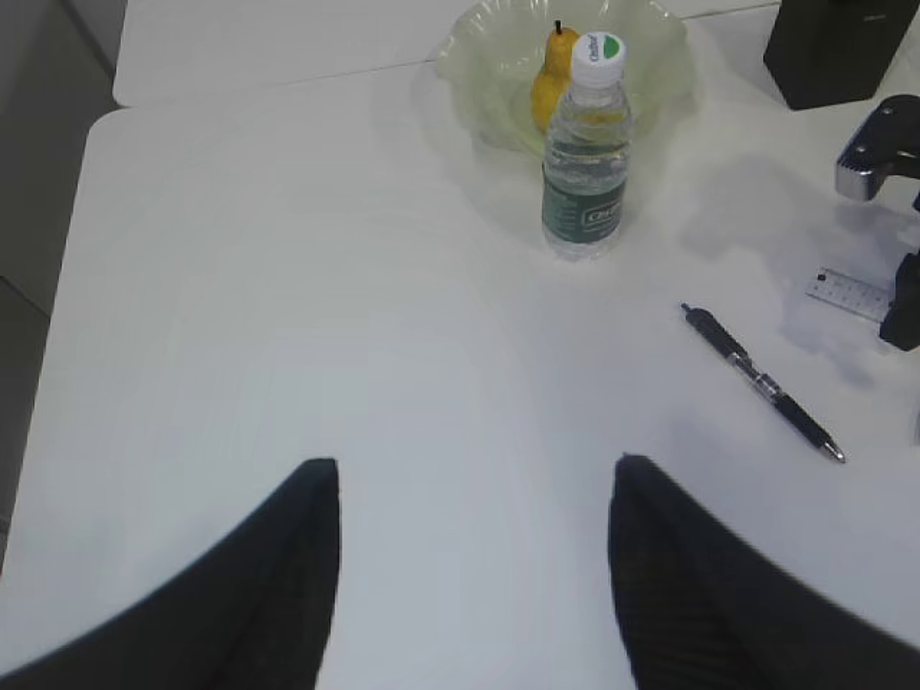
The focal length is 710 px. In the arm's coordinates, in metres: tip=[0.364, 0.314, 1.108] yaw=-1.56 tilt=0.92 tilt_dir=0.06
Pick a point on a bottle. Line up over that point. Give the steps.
Bottle: pixel (590, 132)
Going straight down, the gripper lands at: (502, 684)
Gap right in the image ~ 0.064 m
Gap up in the image ~ 0.302 m
Image right, in the arm's axes = (cos(yaw), sin(yaw)) = (cos(-1.56), sin(-1.56)) = (0.011, -1.000)
Image up, in the arm's axes = (-sin(yaw), cos(yaw)) = (1.000, 0.011)
Move = gap right * image right + gap up * image up = 0.064 * (0.011, -1.000) + 0.302 * (1.000, 0.011) = (0.303, -0.061) m
New position = tip + move = (0.364, 0.314) + (0.303, -0.061) = (0.667, 0.253) m
Length of the move = sqrt(0.303**2 + (-0.061)**2) = 0.309 m
Lined up before the move (within 0.02 m)? 0.309 >= 0.02, so no
